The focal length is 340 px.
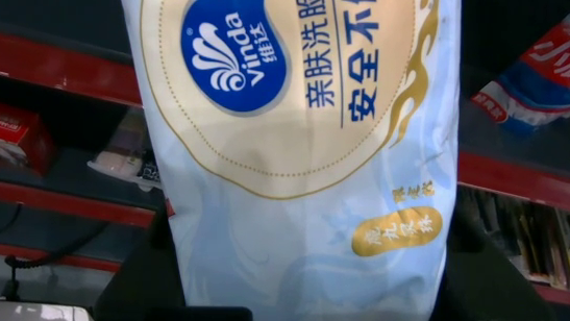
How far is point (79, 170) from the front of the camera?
2.175 feet

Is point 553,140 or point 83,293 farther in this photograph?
point 83,293

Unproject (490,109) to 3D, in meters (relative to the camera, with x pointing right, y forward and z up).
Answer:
(0.244, 0.411, 0.060)

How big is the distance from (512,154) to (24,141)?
0.718 meters

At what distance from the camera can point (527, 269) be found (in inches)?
31.52

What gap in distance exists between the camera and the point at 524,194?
41.4 cm

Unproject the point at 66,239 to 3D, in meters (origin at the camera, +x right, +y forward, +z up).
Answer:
(-0.636, 0.963, -0.228)

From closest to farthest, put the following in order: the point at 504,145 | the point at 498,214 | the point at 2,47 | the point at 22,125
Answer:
the point at 2,47
the point at 504,145
the point at 22,125
the point at 498,214

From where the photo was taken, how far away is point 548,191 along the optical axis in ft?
1.368

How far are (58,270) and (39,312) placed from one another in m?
0.243

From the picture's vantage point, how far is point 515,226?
0.835 metres

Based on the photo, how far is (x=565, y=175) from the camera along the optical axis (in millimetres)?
413

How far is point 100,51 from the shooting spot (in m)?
0.304

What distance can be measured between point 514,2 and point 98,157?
27.16 inches

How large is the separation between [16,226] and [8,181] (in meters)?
0.428

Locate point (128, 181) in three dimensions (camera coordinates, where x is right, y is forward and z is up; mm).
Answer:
(-318, 679, -43)

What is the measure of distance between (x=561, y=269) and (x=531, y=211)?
144 mm

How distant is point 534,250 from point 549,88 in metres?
0.637

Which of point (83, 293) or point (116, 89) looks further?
point (83, 293)

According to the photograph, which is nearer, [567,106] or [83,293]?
[567,106]

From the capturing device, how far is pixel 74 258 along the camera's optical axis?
0.961 metres

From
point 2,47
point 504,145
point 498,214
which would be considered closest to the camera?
point 2,47

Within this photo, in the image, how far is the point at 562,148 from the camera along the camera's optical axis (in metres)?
0.424
